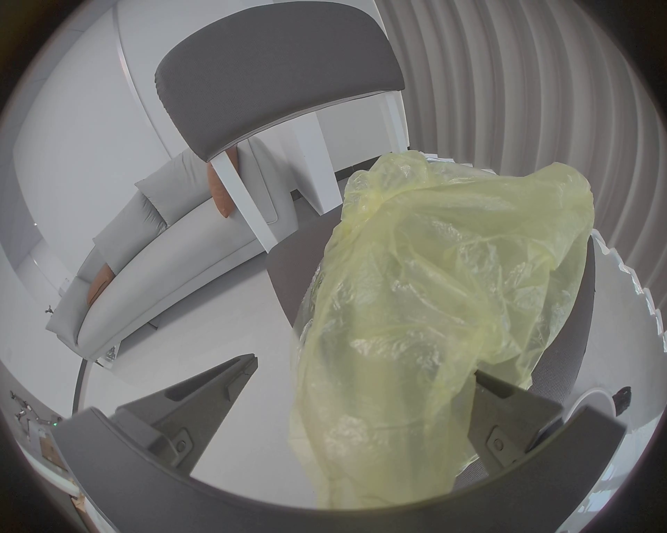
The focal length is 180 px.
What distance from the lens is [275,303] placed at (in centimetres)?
80.1

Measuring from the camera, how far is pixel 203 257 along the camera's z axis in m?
0.751

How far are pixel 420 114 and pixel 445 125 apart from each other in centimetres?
31.0

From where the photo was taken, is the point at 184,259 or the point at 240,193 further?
the point at 184,259

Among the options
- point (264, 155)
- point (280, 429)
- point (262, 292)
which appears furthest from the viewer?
point (262, 292)

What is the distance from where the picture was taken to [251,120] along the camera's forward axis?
184mm

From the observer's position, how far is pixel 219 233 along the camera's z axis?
727 mm

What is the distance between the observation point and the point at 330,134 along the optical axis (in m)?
1.319

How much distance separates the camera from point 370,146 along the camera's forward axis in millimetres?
1493

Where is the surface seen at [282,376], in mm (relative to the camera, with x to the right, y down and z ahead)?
(-179, 385, 554)

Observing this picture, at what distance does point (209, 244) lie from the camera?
0.734 metres

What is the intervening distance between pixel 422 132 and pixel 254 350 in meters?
2.154

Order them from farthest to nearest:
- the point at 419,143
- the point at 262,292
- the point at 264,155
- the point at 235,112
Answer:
the point at 419,143 → the point at 262,292 → the point at 264,155 → the point at 235,112

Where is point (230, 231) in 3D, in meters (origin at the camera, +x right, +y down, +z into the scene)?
(-0.474, -0.158, 0.747)

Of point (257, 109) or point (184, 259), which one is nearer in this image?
point (257, 109)

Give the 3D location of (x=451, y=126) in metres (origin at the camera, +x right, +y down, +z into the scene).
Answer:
(0.963, -1.153, 1.077)

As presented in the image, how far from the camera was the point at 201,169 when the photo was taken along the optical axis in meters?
0.900

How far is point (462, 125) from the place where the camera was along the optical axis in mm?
980

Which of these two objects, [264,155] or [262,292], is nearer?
[264,155]

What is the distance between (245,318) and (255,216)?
67.3cm

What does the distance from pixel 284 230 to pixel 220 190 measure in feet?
1.111

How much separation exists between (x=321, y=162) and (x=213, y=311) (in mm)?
978

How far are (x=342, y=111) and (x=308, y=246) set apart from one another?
1596 mm
